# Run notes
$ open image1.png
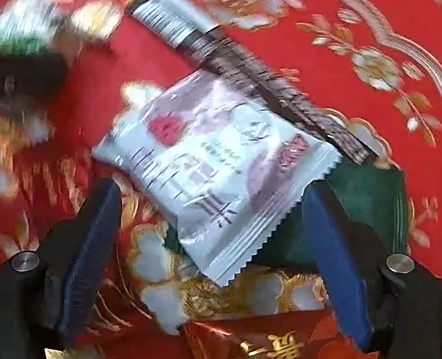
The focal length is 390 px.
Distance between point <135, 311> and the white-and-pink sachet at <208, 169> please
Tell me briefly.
Point <135, 311> and the white-and-pink sachet at <208, 169> are 6.1 centimetres apart.
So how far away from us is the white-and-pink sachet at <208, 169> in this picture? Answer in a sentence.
Relative to the camera, the white-and-pink sachet at <208, 169> sits at a depth of 13.9 centimetres.
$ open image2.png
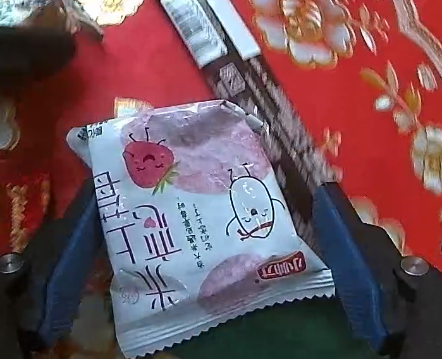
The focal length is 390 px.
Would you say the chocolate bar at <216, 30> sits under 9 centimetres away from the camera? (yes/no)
no
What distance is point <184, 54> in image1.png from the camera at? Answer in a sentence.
The camera is separated from point <184, 54> in image1.png by 18.3 centimetres.
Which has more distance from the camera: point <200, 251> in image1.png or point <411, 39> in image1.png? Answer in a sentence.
In terms of distance to the camera, between point <411, 39> in image1.png and point <200, 251> in image1.png the larger belongs to point <411, 39> in image1.png.
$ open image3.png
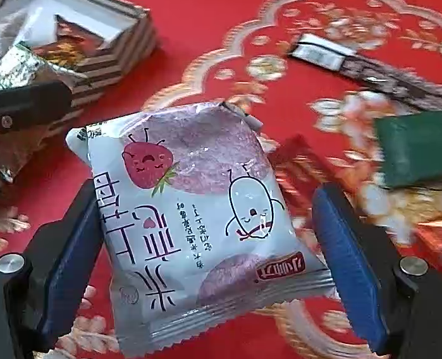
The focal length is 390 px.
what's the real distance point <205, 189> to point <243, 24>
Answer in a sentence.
Taking depth into account, point <205, 189> and point <243, 24> are 23.8 centimetres apart.
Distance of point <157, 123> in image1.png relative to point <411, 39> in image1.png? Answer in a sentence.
From point <411, 39> in image1.png to point <157, 123> in image1.png it is 16.6 centimetres.
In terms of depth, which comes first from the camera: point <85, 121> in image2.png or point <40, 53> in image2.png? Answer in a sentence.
Between point <85, 121> in image2.png and point <40, 53> in image2.png, the one that comes first in depth is point <40, 53> in image2.png.
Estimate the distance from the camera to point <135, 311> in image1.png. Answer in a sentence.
The camera is separated from point <135, 311> in image1.png by 14.0 centimetres.
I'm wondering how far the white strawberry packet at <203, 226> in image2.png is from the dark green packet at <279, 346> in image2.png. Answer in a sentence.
The dark green packet at <279, 346> in image2.png and the white strawberry packet at <203, 226> in image2.png are 5.1 centimetres apart.
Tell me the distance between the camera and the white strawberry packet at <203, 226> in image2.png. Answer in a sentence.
The estimated depth of the white strawberry packet at <203, 226> in image2.png from the camera is 10.6 centimetres.
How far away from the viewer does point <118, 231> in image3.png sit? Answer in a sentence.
Point <118, 231> in image3.png has a depth from the camera of 10.6 centimetres.
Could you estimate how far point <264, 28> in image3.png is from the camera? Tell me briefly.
Point <264, 28> in image3.png sits 29.8 centimetres from the camera.
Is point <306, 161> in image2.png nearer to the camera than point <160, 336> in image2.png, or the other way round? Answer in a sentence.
Weighing point <160, 336> in image2.png against point <306, 161> in image2.png for camera distance, the nearer is point <160, 336> in image2.png.
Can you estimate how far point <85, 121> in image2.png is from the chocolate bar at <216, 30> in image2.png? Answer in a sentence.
Taking depth into account, the chocolate bar at <216, 30> in image2.png and point <85, 121> in image2.png are 5.8 centimetres apart.
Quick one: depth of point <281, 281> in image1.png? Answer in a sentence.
By my estimate, point <281, 281> in image1.png is 15.2 centimetres from the camera.
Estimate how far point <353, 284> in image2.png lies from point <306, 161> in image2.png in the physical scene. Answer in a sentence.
The distance from point <306, 161> in image2.png to point <353, 284> in image2.png is 5.6 centimetres.
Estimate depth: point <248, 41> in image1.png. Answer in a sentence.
The estimated depth of point <248, 41> in image1.png from the camera is 19.3 centimetres.
